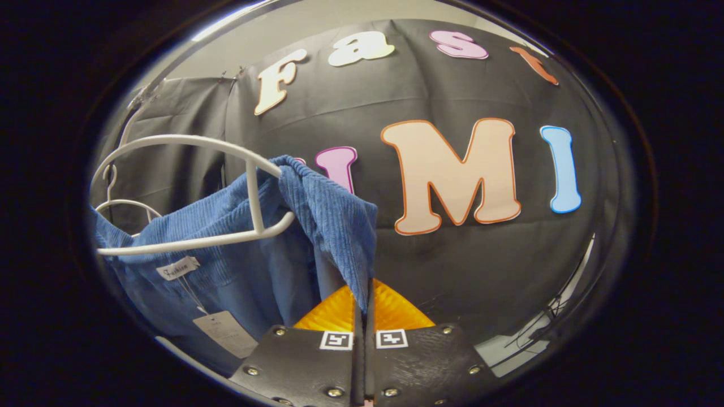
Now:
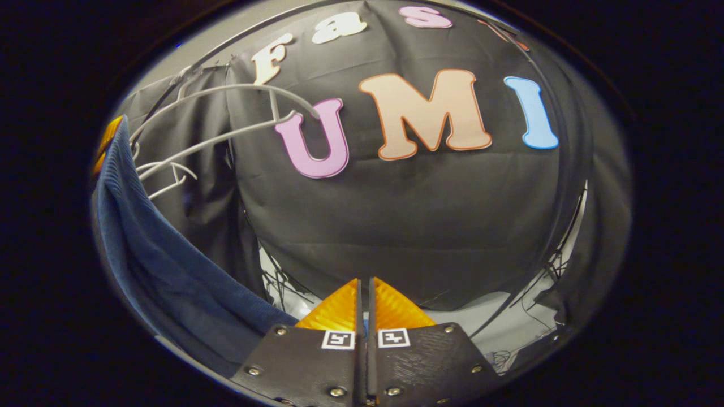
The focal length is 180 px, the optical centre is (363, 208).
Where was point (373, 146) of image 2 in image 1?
[388, 212]
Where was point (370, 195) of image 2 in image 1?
[378, 267]
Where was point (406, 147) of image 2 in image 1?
[428, 221]
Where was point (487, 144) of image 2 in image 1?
[516, 214]
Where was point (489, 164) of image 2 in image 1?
[513, 236]
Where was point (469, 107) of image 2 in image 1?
[504, 170]
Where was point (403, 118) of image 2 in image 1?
[429, 184]
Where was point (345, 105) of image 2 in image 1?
[360, 158]
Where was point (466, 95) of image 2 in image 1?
[503, 154]
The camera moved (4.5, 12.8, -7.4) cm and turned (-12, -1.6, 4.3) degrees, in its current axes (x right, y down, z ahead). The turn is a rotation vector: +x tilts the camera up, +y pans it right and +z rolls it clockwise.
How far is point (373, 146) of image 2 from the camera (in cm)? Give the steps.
Match in image 1: (388, 212)
Lens distortion: too large to triangulate
Depth by eye ≈ 50.4 cm
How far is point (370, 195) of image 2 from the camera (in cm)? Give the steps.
Match in image 1: (378, 267)
Lens distortion: too large to triangulate
Depth by eye ≈ 57.7 cm
